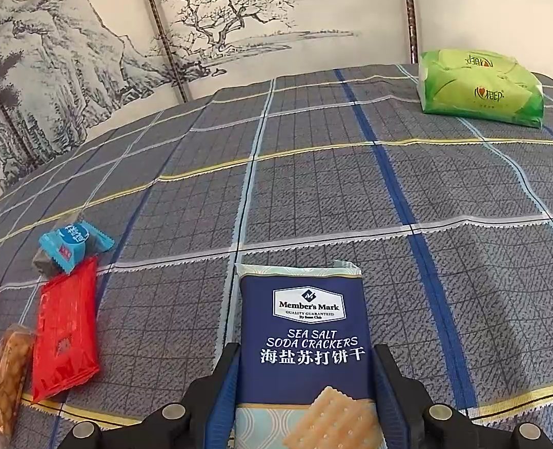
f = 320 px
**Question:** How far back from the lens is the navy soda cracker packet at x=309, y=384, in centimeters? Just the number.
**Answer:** 9.9

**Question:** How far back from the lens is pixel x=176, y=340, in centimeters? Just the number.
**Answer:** 15.1

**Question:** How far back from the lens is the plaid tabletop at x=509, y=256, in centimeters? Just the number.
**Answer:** 13.8

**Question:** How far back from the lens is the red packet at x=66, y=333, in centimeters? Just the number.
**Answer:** 15.6

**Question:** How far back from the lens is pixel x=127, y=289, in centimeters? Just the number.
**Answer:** 19.0

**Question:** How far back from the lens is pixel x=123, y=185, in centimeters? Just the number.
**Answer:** 32.0

